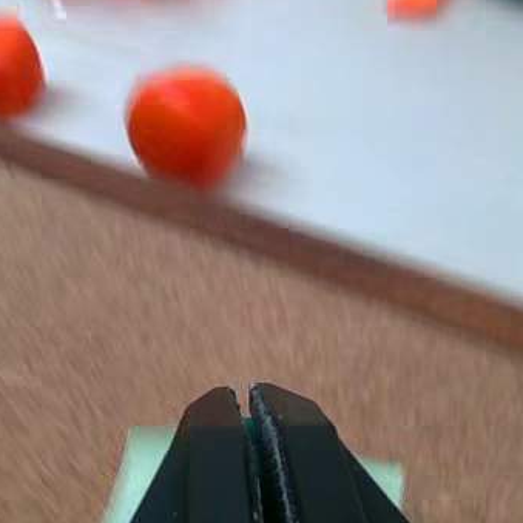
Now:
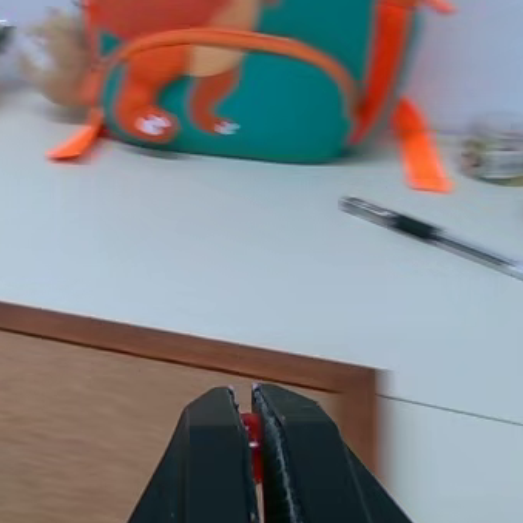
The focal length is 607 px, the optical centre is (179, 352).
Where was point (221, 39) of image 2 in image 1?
out of view
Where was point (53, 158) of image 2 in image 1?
[394, 8]
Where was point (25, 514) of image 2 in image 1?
out of view
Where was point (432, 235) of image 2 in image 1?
out of view
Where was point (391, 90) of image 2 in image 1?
out of view
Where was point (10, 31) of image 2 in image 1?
out of view
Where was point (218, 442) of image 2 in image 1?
on the gripper
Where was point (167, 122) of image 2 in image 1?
out of view
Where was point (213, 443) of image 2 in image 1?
on the gripper
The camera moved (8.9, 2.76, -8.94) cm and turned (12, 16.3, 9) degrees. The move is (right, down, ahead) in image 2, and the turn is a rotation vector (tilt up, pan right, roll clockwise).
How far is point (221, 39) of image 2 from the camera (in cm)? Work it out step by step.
Same point in image 1: out of view, so can't triangulate
Estimated depth ≈ 43.3 cm
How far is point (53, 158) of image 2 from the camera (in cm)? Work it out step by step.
Same point in image 1: (394, 8)
Lens distortion: too large to triangulate
Estimated depth ≈ 46.2 cm
